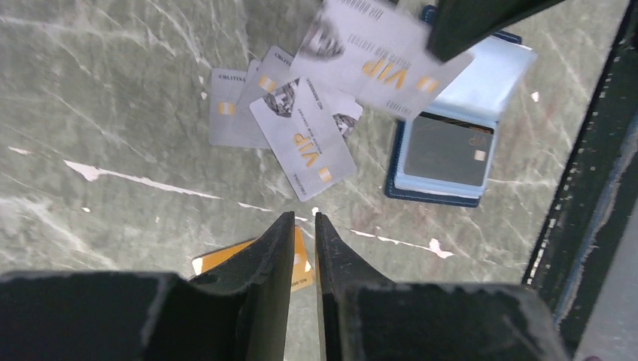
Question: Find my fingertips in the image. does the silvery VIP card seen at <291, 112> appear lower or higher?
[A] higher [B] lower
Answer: A

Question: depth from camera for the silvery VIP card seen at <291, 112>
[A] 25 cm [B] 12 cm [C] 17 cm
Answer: A

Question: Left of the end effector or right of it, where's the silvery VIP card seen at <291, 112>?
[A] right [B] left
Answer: B

